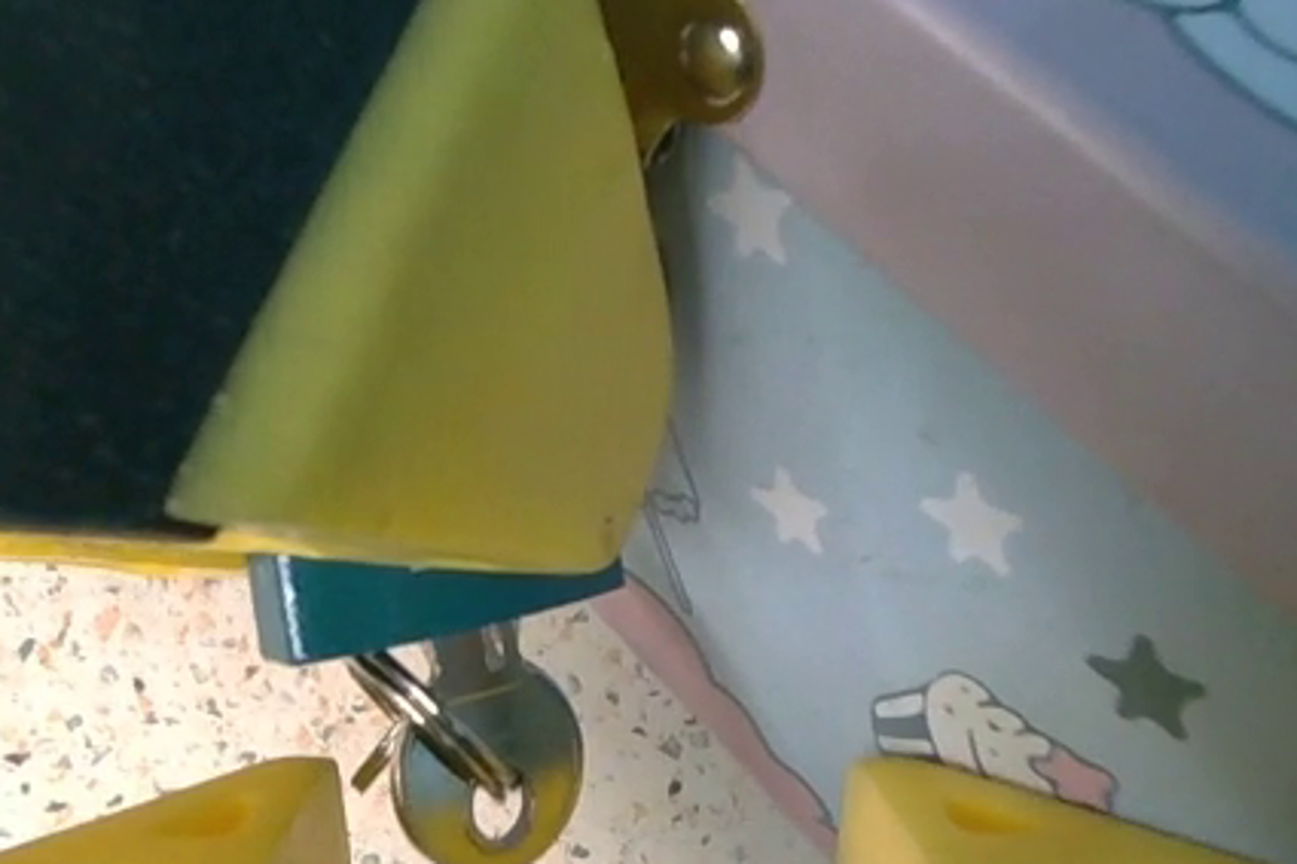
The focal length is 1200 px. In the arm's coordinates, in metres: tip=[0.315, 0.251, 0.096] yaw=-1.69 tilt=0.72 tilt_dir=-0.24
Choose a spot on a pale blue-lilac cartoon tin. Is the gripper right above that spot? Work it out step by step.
Pale blue-lilac cartoon tin: pixel (1060, 239)
Spot straight below the gripper: (592, 816)
Error right in the image ≈ 0.018 m
Error up in the image ≈ 0.030 m
Image right, in the arm's axes = (cos(yaw), sin(yaw)) = (cos(-1.69), sin(-1.69)) = (-0.119, -0.993)
Image up, in the arm's axes = (-sin(yaw), cos(yaw)) = (0.993, -0.119)
Move = error right · image right + error up · image up = 0.018 · (-0.119, -0.993) + 0.030 · (0.993, -0.119) = (0.028, -0.021) m
Goal = tip + move = (0.315, 0.251) + (0.028, -0.021) = (0.343, 0.230) m
Distance to move = √(0.028² + (-0.021)²) = 0.035 m
Lined up (within 0.02 m)? 0.035 ≥ 0.02, so no
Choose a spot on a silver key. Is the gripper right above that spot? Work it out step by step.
Silver key: pixel (486, 773)
Spot straight below the gripper: (592, 816)
Error right in the image ≈ -0.009 m
Error up in the image ≈ 0.004 m
Image right, in the arm's axes = (cos(yaw), sin(yaw)) = (cos(-1.69), sin(-1.69)) = (-0.119, -0.993)
Image up, in the arm's axes = (-sin(yaw), cos(yaw)) = (0.993, -0.119)
Move = error right · image right + error up · image up = -0.009 · (-0.119, -0.993) + 0.004 · (0.993, -0.119) = (0.005, 0.008) m
Goal = tip + move = (0.315, 0.251) + (0.005, 0.008) = (0.320, 0.259) m
Distance to move = √(0.005² + 0.008²) = 0.009 m
Lined up (within 0.02 m)? 0.009 < 0.02, so yes
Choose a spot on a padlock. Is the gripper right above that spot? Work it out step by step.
Padlock: pixel (419, 612)
Spot straight below the gripper: (592, 816)
Error right in the image ≈ -0.013 m
Error up in the image ≈ 0.015 m
Image right, in the arm's axes = (cos(yaw), sin(yaw)) = (cos(-1.69), sin(-1.69)) = (-0.119, -0.993)
Image up, in the arm's axes = (-sin(yaw), cos(yaw)) = (0.993, -0.119)
Move = error right · image right + error up · image up = -0.013 · (-0.119, -0.993) + 0.015 · (0.993, -0.119) = (0.016, 0.011) m
Goal = tip + move = (0.315, 0.251) + (0.016, 0.011) = (0.331, 0.262) m
Distance to move = √(0.016² + 0.011²) = 0.019 m
Lined up (within 0.02 m)? 0.019 < 0.02, so yes
